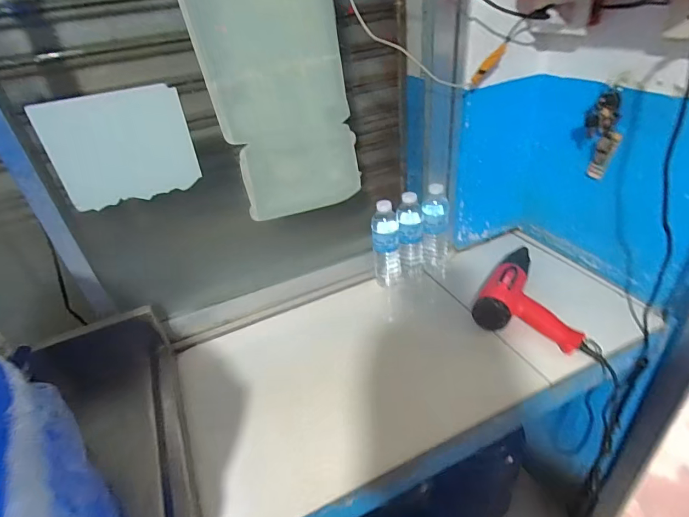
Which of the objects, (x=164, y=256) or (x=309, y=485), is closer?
(x=309, y=485)

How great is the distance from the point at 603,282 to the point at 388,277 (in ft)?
1.503

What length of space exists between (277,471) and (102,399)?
0.392 metres

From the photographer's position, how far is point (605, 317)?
0.798 metres

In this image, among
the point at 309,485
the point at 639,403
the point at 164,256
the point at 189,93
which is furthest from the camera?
the point at 639,403

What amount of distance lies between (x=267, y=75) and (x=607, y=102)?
0.605 meters

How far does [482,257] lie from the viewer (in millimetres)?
1011

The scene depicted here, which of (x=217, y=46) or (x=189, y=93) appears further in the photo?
(x=189, y=93)

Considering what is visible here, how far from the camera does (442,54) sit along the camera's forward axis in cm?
77.5

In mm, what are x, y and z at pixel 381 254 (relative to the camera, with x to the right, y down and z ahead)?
(82, -8, 894)

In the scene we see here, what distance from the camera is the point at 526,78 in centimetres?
88.0

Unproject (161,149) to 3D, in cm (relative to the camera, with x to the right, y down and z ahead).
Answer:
(-30.3, -18.0, 66.6)

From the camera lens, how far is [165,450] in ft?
1.968

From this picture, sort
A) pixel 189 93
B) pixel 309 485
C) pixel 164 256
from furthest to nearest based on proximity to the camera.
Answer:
pixel 164 256
pixel 189 93
pixel 309 485

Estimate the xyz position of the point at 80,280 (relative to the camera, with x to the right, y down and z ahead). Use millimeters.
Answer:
(-457, 38, 699)

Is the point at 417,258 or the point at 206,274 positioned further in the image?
the point at 417,258

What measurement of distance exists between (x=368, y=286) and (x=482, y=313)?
0.276m

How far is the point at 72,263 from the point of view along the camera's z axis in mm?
677

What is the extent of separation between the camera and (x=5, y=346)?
585 millimetres

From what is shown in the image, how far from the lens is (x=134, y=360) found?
84.3 centimetres

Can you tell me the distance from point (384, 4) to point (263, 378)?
100.0 cm

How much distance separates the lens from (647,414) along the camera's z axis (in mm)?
872

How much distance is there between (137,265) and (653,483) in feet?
5.605
